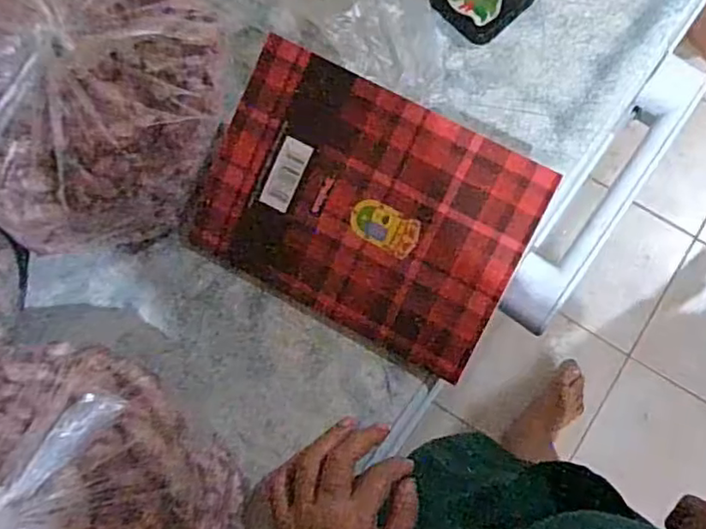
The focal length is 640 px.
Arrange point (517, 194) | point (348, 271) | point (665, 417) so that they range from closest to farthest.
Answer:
point (517, 194), point (348, 271), point (665, 417)

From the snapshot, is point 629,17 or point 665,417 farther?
point 665,417

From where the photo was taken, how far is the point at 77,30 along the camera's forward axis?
18.54 inches

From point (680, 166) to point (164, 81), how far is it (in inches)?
46.62

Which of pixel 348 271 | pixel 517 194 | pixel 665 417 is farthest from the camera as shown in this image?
pixel 665 417

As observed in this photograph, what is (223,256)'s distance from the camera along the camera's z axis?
0.529m

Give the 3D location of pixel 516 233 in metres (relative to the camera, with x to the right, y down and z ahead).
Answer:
(0.120, -0.023, 0.450)

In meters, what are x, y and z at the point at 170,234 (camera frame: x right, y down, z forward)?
(-0.141, -0.023, 0.532)

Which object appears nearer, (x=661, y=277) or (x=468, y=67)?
(x=468, y=67)

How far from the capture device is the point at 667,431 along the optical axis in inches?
46.98

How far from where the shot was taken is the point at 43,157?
46.9 centimetres

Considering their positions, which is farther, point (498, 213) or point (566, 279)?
point (566, 279)

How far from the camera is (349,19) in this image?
0.508 metres

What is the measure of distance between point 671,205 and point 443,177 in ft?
3.407

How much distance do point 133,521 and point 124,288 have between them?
195 mm

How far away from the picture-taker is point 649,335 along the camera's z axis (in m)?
1.241

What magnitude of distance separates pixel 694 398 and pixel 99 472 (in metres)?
1.160

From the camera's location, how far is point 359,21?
20.15 inches

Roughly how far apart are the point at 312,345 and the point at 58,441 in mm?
179

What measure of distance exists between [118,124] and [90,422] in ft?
0.655

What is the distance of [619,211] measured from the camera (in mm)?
522

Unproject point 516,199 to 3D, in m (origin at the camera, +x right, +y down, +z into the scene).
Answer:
(0.120, -0.047, 0.449)

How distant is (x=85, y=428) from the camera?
1.411 feet
